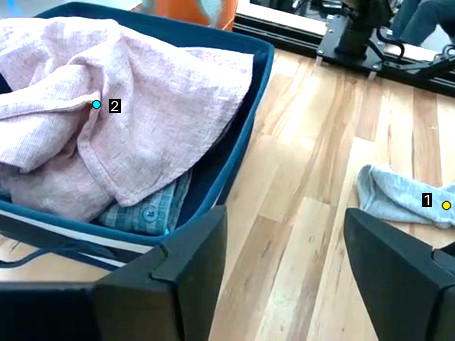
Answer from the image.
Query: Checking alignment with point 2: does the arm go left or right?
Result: left
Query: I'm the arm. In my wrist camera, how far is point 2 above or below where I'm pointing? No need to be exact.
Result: up 0.02 meters
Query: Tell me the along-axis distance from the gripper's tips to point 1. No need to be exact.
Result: ~0.26 meters
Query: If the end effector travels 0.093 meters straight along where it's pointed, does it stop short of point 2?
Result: yes
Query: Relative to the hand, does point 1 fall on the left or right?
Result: right
